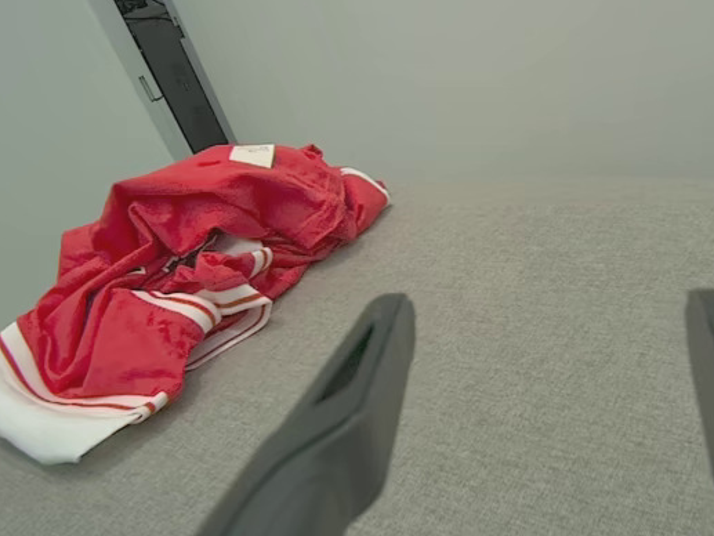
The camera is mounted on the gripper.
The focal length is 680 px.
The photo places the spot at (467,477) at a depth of 11.0 inches.
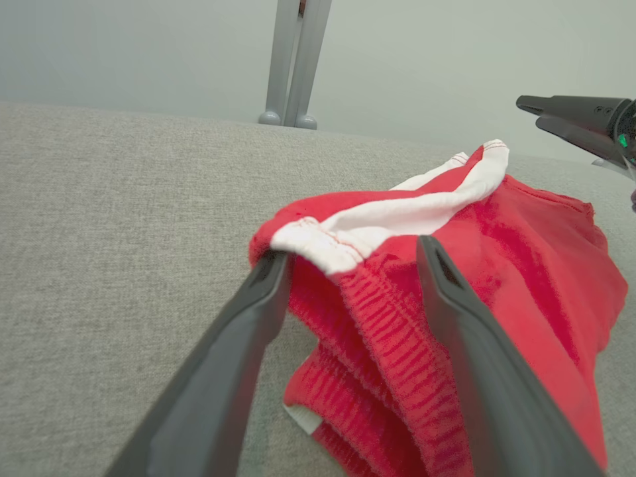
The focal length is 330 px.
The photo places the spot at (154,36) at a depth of 18.3 inches.
